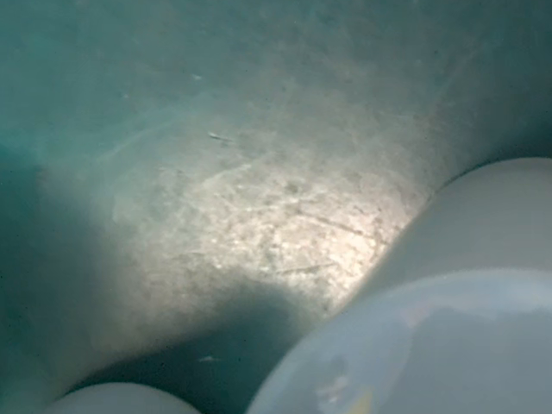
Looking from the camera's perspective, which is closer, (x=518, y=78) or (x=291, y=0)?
(x=518, y=78)

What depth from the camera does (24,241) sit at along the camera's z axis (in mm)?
210

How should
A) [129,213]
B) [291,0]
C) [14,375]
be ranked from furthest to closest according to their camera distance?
[14,375] → [129,213] → [291,0]

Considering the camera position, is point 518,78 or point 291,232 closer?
point 518,78

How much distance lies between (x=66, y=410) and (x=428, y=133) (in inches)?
4.79

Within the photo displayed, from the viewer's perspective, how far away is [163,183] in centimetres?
18.7

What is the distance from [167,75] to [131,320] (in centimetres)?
7.0

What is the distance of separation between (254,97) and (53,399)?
0.112m

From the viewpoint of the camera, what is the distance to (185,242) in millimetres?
188

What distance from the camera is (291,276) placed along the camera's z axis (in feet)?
0.580

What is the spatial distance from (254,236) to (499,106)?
0.078 m

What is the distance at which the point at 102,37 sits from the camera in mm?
185

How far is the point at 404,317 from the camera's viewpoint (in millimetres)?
73

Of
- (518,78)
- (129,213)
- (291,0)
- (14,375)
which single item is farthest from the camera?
(14,375)

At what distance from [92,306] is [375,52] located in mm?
113

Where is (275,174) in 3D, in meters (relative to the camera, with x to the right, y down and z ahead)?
(0.001, -0.009, 0.172)

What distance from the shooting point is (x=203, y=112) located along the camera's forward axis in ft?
0.582

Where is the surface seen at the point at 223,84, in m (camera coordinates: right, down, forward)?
(-0.012, -0.032, 0.173)

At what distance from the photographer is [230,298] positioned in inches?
7.33

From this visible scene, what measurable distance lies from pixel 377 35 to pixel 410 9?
0.011 m

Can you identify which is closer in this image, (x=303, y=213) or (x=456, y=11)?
(x=456, y=11)

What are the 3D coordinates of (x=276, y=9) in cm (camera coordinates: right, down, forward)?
(0.1, -4.9, 16.2)

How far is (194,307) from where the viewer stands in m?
0.192
